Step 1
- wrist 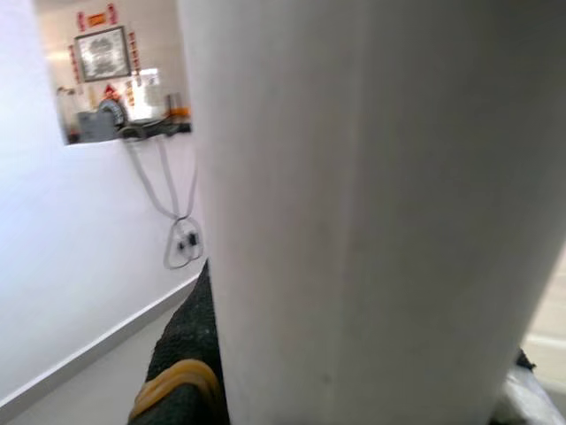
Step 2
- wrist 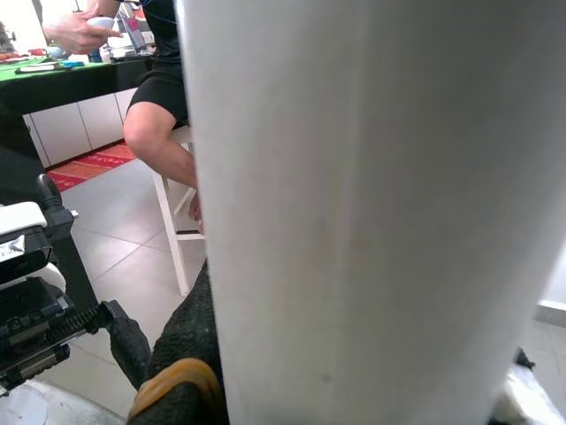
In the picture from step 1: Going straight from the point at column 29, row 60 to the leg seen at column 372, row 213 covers 118 cm.
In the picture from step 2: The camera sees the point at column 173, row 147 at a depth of 90 cm.
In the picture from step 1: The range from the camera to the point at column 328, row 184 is 5 cm.
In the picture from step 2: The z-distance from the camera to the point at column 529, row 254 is 5 cm.
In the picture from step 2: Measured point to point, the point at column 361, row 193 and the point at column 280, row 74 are 2 cm apart.
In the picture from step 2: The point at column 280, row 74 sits 4 cm from the camera.
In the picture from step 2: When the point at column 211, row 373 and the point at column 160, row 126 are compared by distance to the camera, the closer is the point at column 211, row 373.
